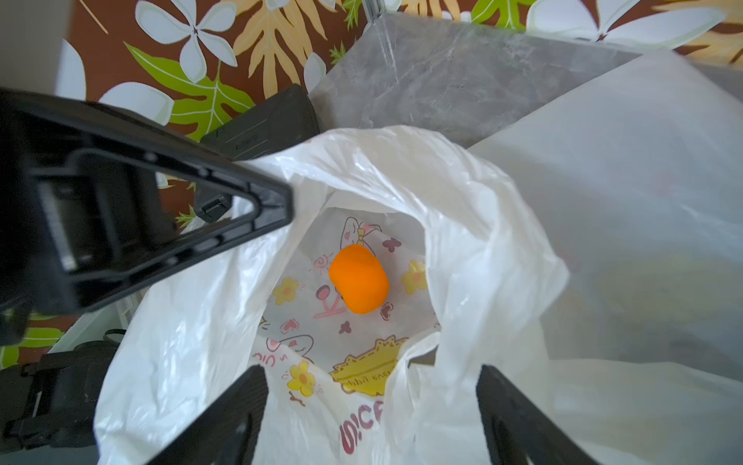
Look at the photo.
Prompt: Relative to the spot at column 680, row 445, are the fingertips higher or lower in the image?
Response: Higher.

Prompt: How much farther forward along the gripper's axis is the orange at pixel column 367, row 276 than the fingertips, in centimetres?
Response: Approx. 14.9 centimetres.

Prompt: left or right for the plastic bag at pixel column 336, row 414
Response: Left.

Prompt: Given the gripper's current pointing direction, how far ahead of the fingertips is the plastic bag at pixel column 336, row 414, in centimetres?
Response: Approx. 6.7 centimetres.

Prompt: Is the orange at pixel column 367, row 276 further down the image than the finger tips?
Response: No.

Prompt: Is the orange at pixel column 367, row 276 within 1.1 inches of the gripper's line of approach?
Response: No.

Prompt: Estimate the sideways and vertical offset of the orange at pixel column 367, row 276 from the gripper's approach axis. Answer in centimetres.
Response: 0.4 centimetres to the left, 6.4 centimetres down.

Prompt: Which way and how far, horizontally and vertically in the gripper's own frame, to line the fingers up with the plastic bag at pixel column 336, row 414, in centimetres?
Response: 2.8 centimetres to the left, 13.3 centimetres down.

